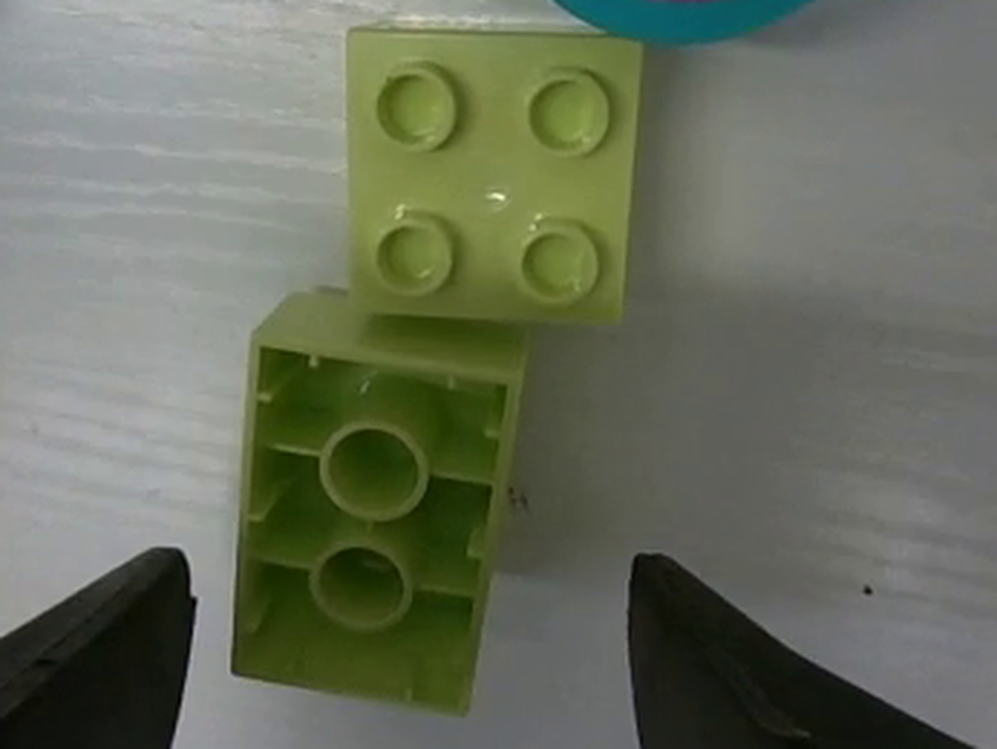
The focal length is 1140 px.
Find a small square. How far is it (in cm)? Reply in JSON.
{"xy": [491, 139], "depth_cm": 12.1}
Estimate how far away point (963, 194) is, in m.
0.135
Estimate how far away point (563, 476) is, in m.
0.155
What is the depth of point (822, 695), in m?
0.094
